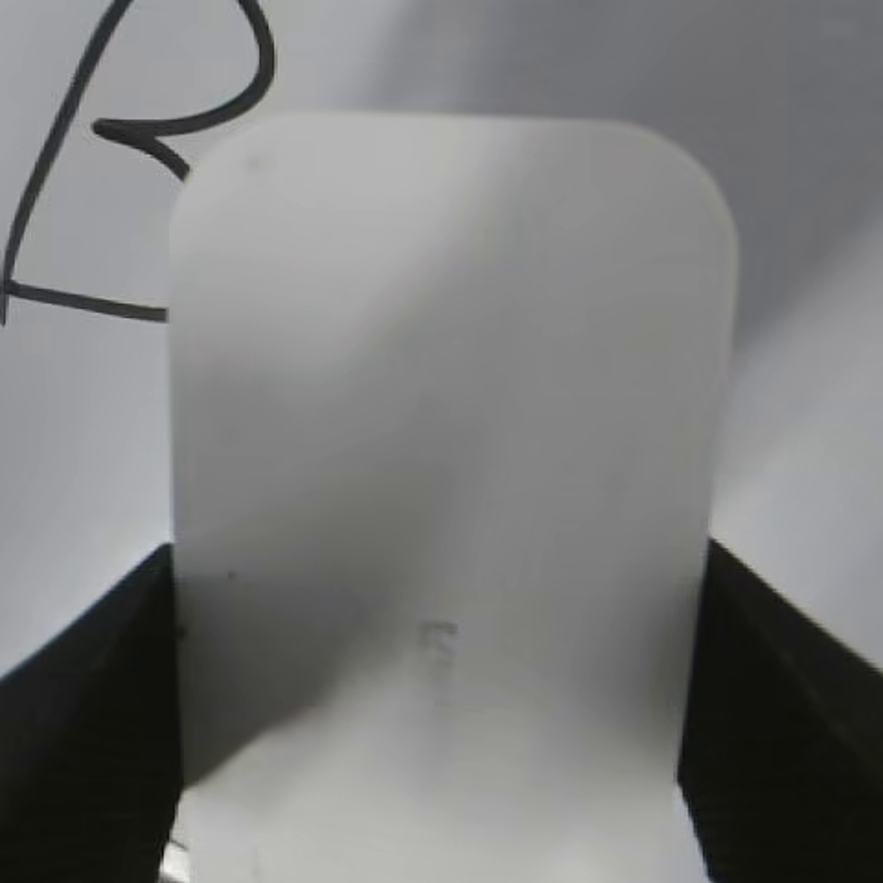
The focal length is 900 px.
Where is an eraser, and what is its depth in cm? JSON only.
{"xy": [455, 366], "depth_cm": 10.0}
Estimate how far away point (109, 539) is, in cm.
22.1
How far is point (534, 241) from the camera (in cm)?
9.7
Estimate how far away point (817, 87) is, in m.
0.18
